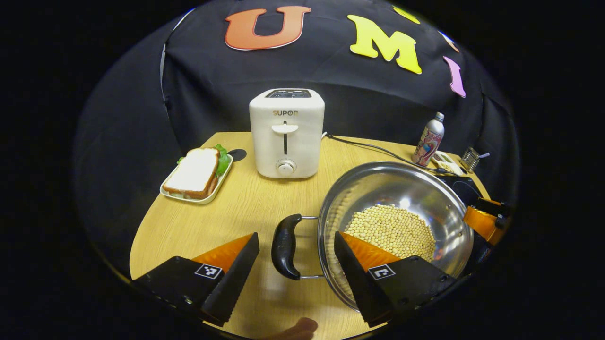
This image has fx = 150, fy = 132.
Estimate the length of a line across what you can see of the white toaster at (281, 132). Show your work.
Real span ~ 10.5 cm
Edges: (251, 132), (321, 134)
Span in the image = sqrt((321 - 251)**2 + (134 - 132)**2) = 70 px
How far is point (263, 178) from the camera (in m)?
0.274
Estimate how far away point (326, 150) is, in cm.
37.4
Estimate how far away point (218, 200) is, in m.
0.223
